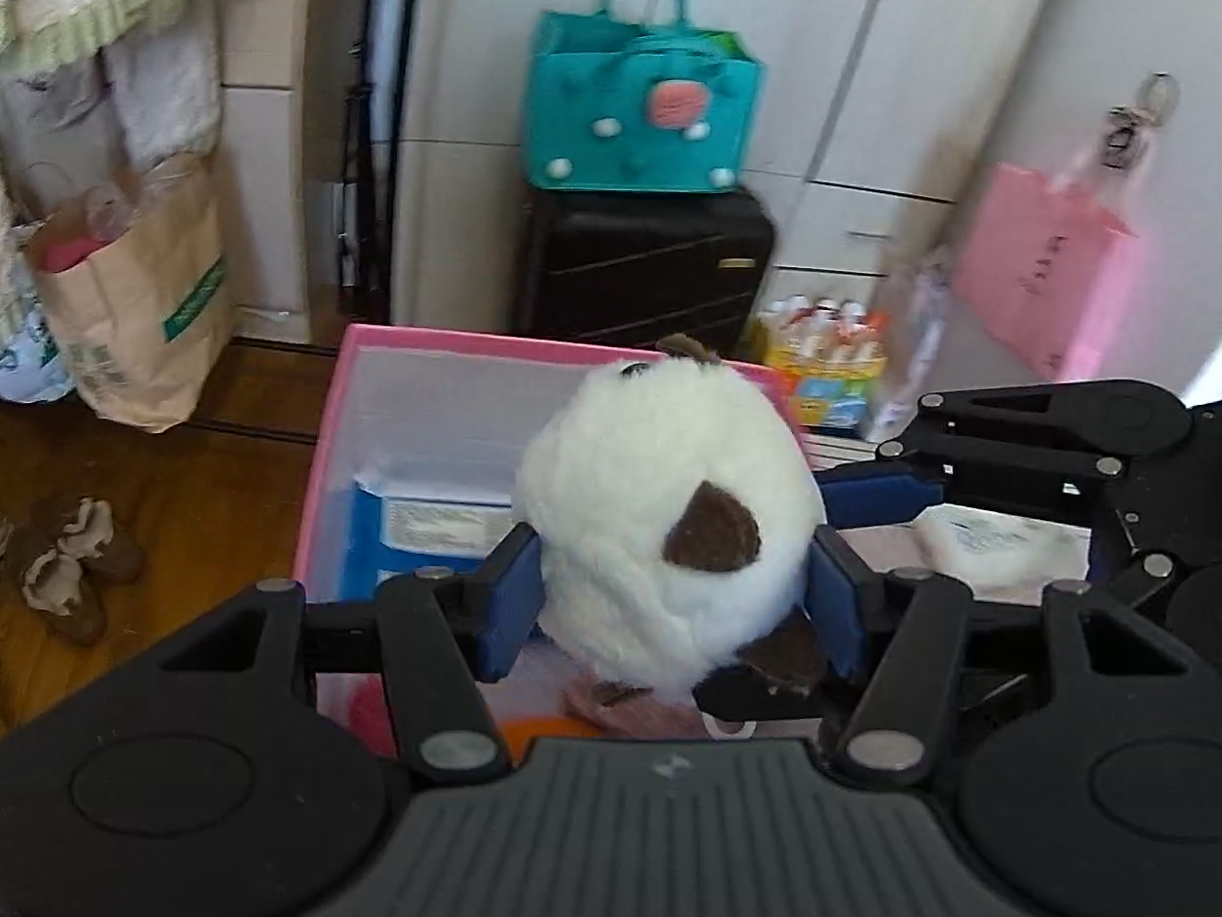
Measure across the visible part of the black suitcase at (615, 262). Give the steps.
Real span ~ 35.4 cm
Edge pixels: (517, 256), (766, 272)
Apparent span = sqrt((766 - 517)**2 + (272 - 256)**2) = 250 px
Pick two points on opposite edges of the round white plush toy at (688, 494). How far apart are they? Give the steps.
Real span ~ 6.9 cm
Edge pixels: (559, 646), (768, 402)
Apparent span = sqrt((768 - 559)**2 + (646 - 402)**2) = 321 px
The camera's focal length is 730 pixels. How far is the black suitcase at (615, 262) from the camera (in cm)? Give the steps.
Distance from the camera = focal length * real span / apparent span = 730 * 35.4 / 250 = 103.4 cm
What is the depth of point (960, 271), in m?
1.199
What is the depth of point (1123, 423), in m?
0.179
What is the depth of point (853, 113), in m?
1.143
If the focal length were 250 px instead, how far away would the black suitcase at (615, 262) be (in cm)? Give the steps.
Distance from the camera = focal length * real span / apparent span = 250 * 35.4 / 250 = 35.4 cm
